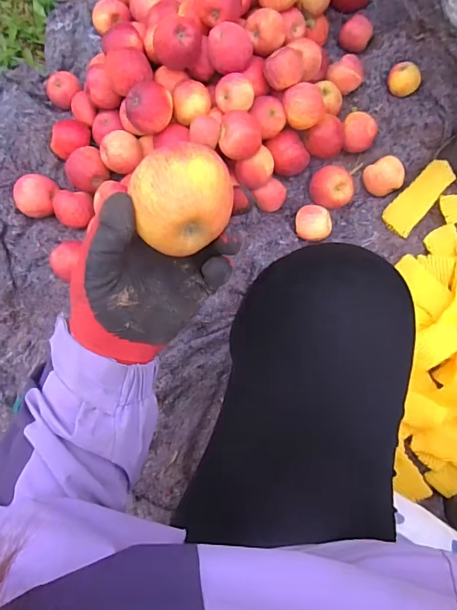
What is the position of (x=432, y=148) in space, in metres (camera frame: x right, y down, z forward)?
(0.419, -0.321, 0.906)

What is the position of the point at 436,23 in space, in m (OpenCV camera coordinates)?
(0.443, -0.601, 0.943)

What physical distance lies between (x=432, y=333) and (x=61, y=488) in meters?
0.684

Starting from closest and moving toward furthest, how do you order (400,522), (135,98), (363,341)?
(363,341) < (400,522) < (135,98)

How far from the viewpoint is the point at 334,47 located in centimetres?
97.2

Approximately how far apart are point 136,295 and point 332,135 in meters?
0.663

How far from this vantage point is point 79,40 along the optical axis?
3.192 ft

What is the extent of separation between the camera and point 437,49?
929mm

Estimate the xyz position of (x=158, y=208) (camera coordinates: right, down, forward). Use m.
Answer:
(-0.043, -0.059, 0.273)

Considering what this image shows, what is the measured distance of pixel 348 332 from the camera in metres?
0.431

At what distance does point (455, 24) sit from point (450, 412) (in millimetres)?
805

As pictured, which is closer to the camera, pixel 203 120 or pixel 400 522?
pixel 400 522

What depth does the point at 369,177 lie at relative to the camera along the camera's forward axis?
34.29 inches

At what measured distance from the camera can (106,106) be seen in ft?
2.838

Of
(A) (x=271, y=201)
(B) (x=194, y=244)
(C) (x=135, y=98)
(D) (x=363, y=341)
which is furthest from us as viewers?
(A) (x=271, y=201)

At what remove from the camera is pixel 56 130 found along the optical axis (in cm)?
89.5

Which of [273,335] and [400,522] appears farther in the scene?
[400,522]

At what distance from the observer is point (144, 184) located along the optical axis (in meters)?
0.274

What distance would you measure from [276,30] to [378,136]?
0.291 meters

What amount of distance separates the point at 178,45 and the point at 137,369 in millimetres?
656

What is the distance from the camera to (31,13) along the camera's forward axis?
100.2cm

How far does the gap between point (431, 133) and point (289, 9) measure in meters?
0.372

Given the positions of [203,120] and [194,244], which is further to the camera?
[203,120]
